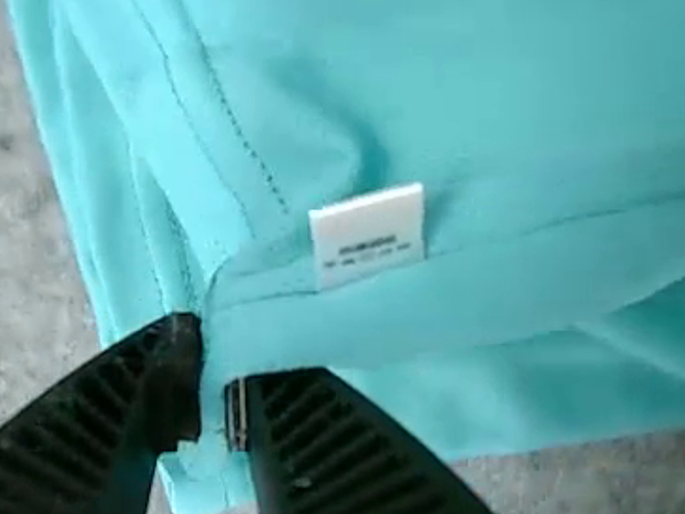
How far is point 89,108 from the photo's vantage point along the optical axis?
144 mm

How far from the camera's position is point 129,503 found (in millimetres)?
104

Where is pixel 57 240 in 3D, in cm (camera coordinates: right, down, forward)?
(-5.8, -0.3, 16.9)

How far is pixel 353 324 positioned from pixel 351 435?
0.030 metres

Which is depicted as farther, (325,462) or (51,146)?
(51,146)

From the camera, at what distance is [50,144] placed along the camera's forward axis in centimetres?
15.5

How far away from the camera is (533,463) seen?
211mm

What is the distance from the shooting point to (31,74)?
14.8cm

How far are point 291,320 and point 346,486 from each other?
0.038 metres

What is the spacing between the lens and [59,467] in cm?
9.5

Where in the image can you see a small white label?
[368, 235]

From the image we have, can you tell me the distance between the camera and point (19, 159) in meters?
0.161

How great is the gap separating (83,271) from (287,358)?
0.205 ft

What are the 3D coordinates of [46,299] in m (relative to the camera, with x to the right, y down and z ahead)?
(-0.062, 0.009, 0.176)

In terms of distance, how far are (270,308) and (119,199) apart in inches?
1.56

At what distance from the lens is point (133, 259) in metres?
0.156
